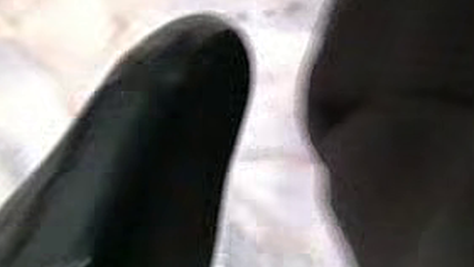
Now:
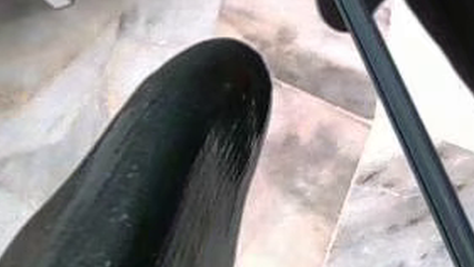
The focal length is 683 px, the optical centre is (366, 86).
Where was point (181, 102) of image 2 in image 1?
on the gripper
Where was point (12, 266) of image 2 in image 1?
on the gripper
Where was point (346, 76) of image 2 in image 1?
out of view
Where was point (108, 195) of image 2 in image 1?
on the gripper
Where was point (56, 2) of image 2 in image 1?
out of view
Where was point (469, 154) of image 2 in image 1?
out of view
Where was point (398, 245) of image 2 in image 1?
out of view
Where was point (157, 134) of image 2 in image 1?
on the gripper
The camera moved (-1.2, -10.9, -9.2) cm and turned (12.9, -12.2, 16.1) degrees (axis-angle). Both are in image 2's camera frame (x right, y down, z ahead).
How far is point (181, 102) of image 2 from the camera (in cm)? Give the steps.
Same point in image 1: it moves with the camera, so can't triangulate
Estimated depth ≈ 7.4 cm
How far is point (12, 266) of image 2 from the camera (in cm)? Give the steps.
Same point in image 1: it moves with the camera, so can't triangulate
Estimated depth ≈ 6.2 cm
